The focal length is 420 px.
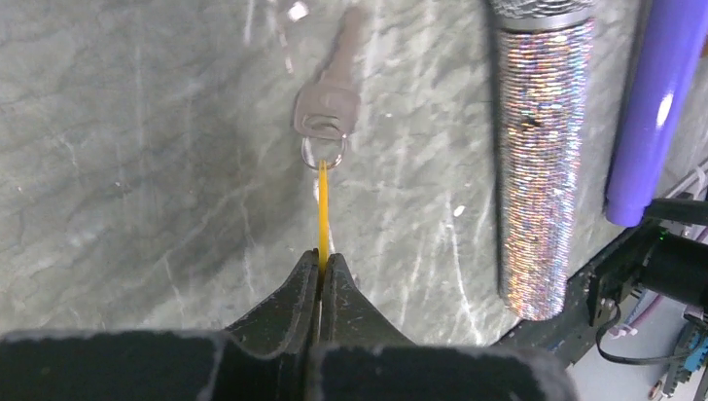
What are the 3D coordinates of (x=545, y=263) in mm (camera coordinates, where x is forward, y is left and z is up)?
(254, -115, -38)

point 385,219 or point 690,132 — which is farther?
point 690,132

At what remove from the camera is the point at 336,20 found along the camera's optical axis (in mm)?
161

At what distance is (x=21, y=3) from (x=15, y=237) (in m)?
0.07

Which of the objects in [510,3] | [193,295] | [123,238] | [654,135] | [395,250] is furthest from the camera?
[654,135]

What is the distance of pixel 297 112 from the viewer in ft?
0.54

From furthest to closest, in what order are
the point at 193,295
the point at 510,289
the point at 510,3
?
the point at 510,289
the point at 510,3
the point at 193,295

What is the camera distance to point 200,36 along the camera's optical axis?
134mm

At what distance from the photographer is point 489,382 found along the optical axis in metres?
0.03

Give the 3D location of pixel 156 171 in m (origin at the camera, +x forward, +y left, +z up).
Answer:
(0.138, 0.066, 0.010)

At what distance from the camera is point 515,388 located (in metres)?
0.03

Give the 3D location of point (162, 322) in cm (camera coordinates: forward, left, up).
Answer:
(15.5, 7.2, -4.6)

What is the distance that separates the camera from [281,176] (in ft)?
0.55

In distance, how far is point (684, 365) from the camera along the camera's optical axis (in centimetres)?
74.5

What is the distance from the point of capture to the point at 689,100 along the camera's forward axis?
0.41 metres

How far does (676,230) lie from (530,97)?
404 millimetres

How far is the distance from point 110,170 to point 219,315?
7.2 centimetres

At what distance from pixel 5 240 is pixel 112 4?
0.246 feet

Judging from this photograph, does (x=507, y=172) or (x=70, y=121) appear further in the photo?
(x=507, y=172)

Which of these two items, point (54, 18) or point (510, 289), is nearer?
point (54, 18)

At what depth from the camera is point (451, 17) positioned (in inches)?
7.71

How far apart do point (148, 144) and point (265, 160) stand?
0.04 metres

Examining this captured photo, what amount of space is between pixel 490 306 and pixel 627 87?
19.6 centimetres
